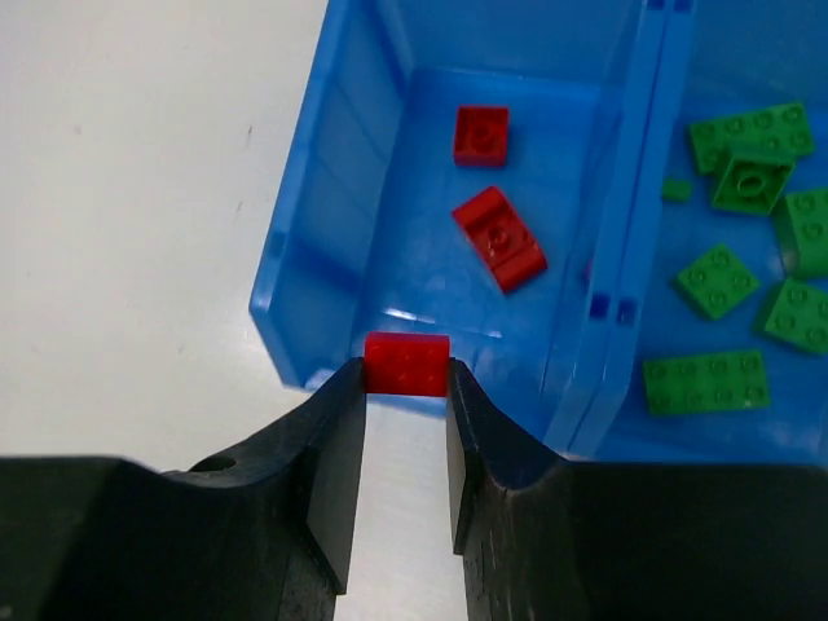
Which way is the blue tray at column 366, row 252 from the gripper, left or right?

From what I can see, left.

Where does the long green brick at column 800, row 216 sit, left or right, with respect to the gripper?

Pretty sure it's right.

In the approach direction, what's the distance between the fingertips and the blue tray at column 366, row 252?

Around 0.154 m forward.

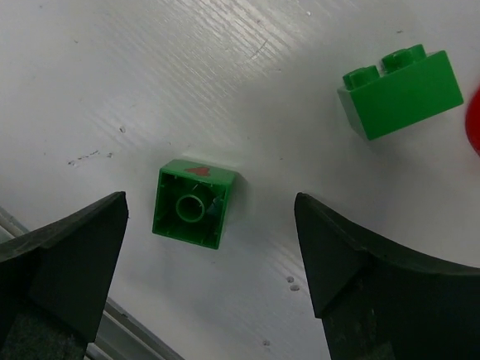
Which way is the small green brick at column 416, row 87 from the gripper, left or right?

From what I can see, right.

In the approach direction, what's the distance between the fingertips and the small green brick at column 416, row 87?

Around 0.005 m forward.

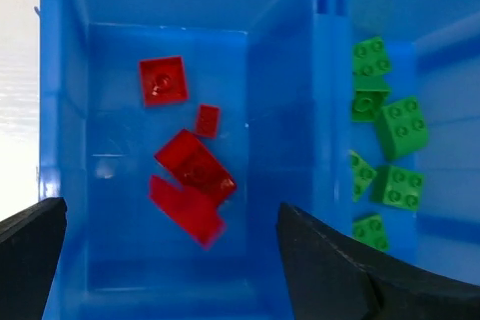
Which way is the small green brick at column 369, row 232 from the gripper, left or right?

From what I can see, right.

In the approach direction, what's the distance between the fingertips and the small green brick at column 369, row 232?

Around 0.081 m forward.

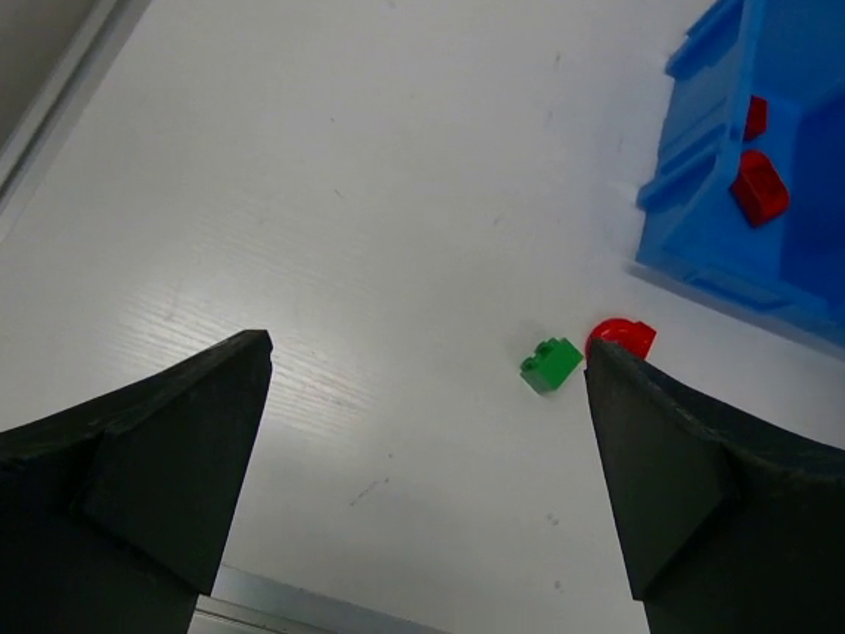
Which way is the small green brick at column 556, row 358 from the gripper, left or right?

From what I can see, right.

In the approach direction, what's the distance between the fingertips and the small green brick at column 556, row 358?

Around 0.125 m forward.

